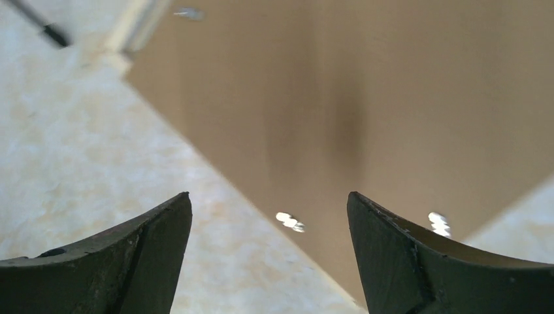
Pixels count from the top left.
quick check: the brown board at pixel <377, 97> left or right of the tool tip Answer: right
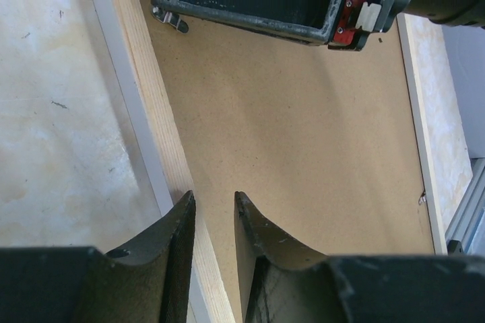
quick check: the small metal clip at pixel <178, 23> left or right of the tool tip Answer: left
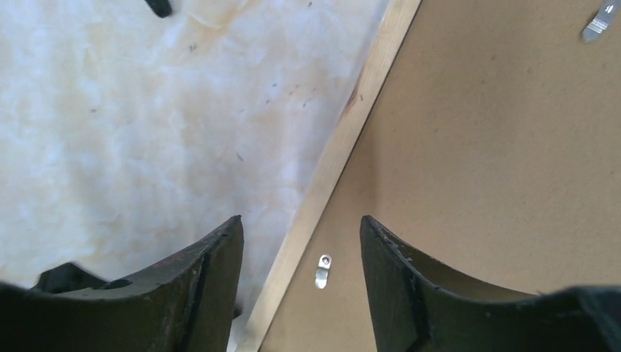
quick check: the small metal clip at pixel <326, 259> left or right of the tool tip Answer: right
